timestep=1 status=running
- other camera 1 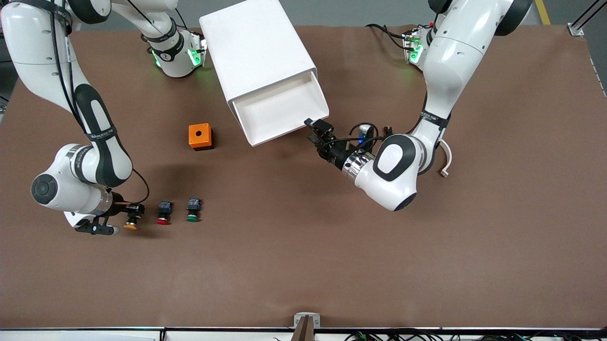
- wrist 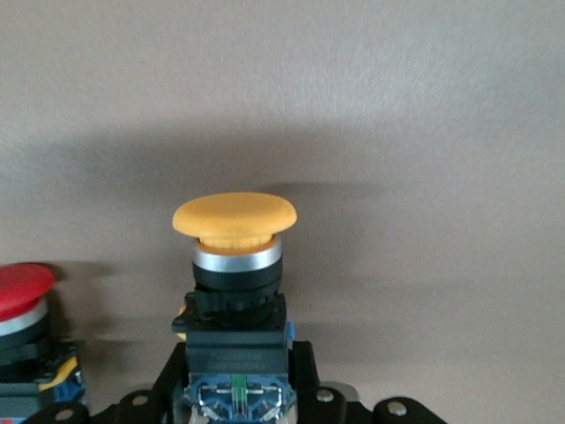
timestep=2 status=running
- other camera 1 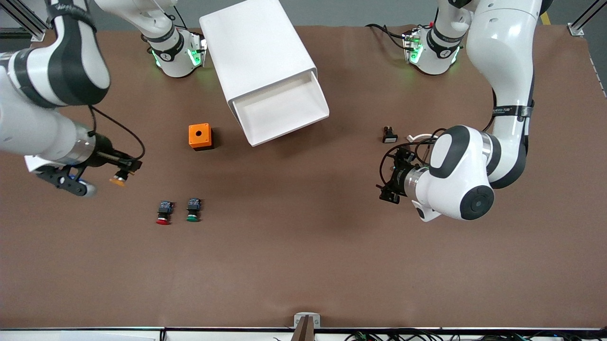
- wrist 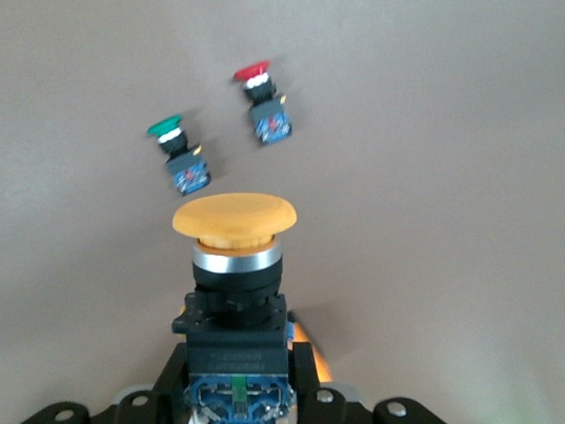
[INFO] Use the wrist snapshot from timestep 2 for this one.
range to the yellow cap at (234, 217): 134 millimeters.
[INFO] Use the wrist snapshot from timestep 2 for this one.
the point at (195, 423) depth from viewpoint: 140 millimeters.
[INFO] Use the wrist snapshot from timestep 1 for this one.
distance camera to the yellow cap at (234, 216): 133 millimeters.
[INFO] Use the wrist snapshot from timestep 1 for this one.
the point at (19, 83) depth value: 158 millimeters.
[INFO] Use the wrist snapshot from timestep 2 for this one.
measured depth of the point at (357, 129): 448 millimeters.
